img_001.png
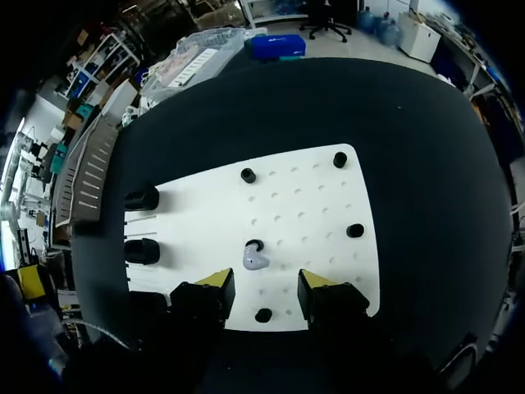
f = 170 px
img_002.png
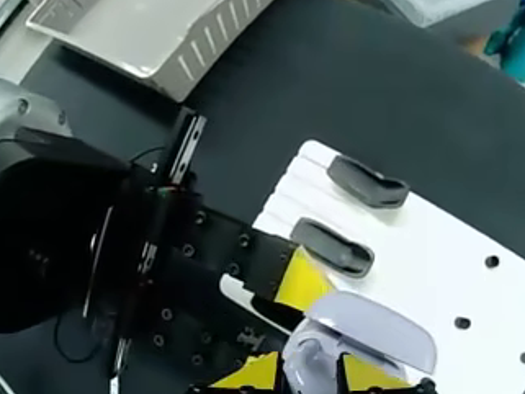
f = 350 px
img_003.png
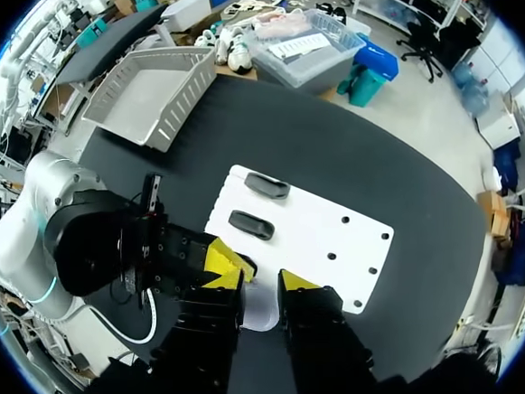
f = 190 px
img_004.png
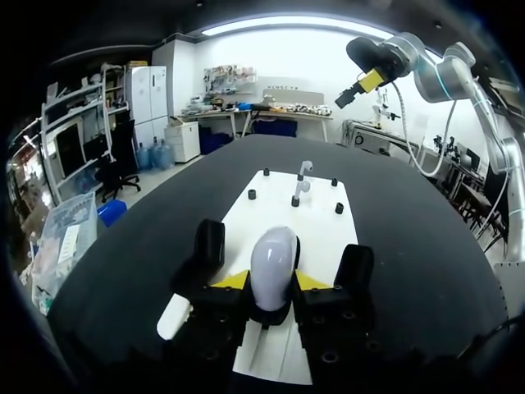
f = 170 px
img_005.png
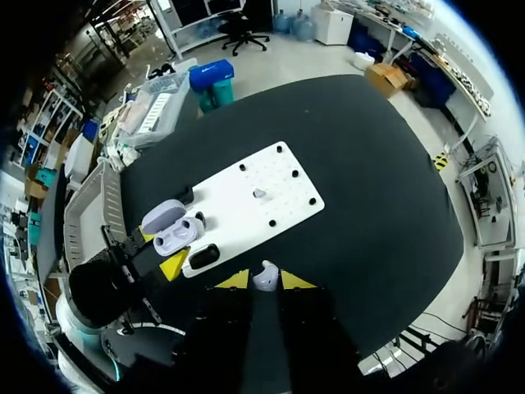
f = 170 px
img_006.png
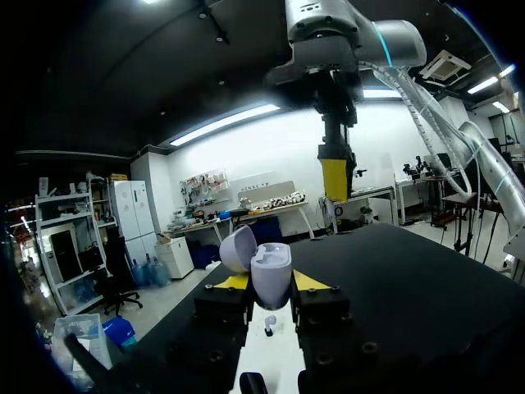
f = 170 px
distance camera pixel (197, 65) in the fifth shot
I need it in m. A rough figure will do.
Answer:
0.95 m
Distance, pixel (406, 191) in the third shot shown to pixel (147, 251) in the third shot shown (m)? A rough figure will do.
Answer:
0.40 m
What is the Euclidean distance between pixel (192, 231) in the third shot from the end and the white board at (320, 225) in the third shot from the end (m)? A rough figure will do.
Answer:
0.15 m
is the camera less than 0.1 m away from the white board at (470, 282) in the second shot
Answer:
no
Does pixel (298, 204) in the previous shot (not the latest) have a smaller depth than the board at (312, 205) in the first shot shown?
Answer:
no
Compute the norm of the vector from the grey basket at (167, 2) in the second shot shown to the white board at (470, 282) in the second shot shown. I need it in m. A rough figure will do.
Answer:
0.50 m
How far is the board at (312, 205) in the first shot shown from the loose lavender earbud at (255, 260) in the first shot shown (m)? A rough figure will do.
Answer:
0.06 m
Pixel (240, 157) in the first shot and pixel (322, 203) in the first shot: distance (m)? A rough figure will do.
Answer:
0.09 m
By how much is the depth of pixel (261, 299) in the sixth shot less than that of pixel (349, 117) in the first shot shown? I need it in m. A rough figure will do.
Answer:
0.06 m
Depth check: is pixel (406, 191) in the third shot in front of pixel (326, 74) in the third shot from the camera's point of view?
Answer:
yes
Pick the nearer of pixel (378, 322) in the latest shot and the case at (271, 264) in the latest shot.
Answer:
the case at (271, 264) in the latest shot
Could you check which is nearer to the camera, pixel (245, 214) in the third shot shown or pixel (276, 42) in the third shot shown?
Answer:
pixel (245, 214) in the third shot shown
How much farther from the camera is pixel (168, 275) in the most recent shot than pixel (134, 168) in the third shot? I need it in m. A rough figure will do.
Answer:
1.87 m
